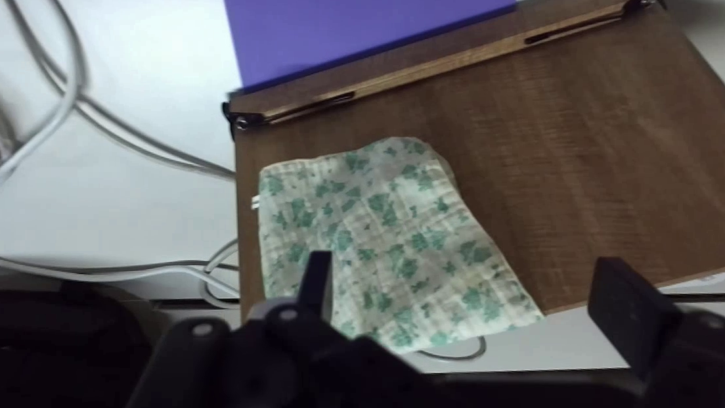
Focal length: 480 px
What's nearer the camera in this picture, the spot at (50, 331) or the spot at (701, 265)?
the spot at (701, 265)
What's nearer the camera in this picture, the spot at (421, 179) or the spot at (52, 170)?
the spot at (421, 179)
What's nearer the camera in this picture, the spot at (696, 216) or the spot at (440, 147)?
the spot at (696, 216)
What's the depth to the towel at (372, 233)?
34.2 cm
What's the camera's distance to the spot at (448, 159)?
38.8 cm
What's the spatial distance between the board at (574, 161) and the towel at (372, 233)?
16.2 cm
